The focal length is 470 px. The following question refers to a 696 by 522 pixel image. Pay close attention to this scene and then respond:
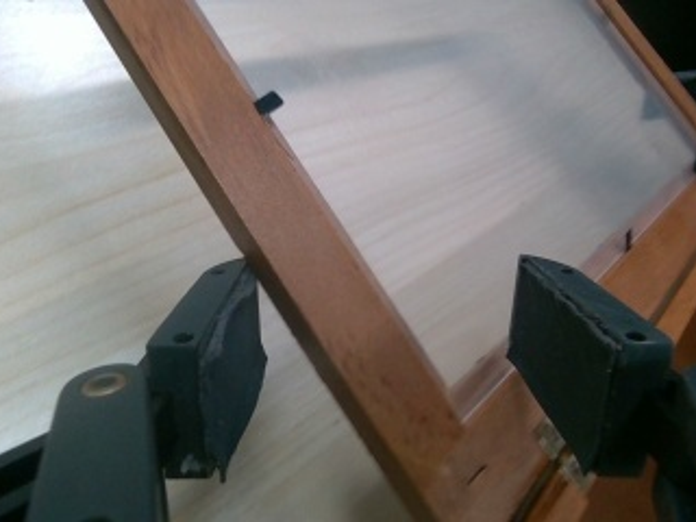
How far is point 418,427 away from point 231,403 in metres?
0.035

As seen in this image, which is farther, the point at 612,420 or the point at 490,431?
the point at 490,431

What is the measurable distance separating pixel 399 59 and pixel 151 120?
0.509 ft

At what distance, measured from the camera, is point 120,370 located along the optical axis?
0.067m

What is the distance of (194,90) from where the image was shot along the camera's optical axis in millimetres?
95

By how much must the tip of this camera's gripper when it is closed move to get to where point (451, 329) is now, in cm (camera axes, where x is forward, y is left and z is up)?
(6.4, -3.1, -1.8)

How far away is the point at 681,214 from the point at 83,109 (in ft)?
0.760

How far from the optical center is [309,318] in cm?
8.8

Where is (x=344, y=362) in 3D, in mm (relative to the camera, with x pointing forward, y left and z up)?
(88, 1, -19)

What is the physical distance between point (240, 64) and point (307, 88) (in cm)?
3.2

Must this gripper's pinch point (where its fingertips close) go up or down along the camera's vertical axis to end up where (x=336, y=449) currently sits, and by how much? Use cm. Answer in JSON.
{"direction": "down", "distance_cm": 4.7}

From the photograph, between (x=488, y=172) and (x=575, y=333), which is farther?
(x=488, y=172)

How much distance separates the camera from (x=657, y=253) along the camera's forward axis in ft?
0.555

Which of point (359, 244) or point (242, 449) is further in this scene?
point (359, 244)

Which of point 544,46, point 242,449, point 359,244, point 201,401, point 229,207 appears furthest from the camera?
point 544,46

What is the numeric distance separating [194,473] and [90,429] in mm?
19

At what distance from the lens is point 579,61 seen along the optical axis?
0.386 metres

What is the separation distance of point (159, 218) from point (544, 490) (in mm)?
132

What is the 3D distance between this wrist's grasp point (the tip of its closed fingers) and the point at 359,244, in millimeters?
71

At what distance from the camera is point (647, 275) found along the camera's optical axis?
0.159 m

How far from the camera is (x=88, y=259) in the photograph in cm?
13.8

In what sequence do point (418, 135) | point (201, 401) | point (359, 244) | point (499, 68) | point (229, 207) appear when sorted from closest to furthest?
1. point (201, 401)
2. point (229, 207)
3. point (359, 244)
4. point (418, 135)
5. point (499, 68)

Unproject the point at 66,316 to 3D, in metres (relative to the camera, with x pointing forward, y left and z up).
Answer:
(0.127, 0.077, -0.015)

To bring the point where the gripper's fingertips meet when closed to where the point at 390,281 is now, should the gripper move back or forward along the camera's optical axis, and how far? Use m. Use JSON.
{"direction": "forward", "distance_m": 0.066}

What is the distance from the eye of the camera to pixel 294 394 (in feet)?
0.464

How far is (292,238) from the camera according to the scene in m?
0.094

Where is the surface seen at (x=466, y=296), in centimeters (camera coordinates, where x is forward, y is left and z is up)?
(19.0, -4.8, -1.4)
